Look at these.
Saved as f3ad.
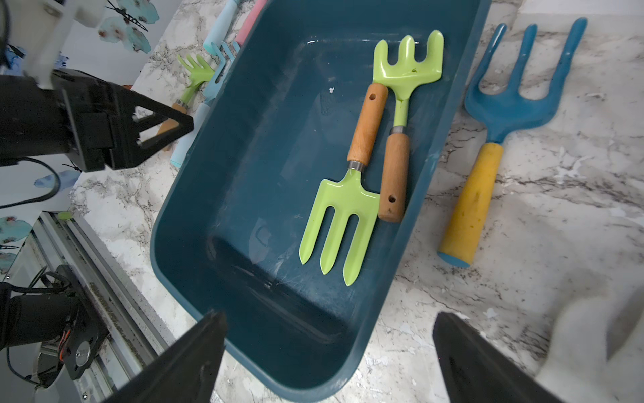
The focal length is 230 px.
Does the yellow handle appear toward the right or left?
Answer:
right
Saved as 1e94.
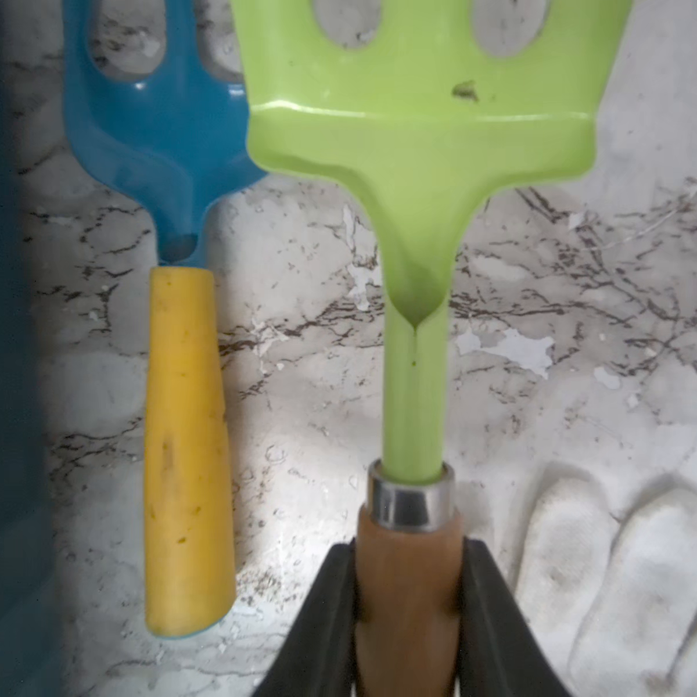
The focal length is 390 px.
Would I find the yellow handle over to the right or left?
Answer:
left
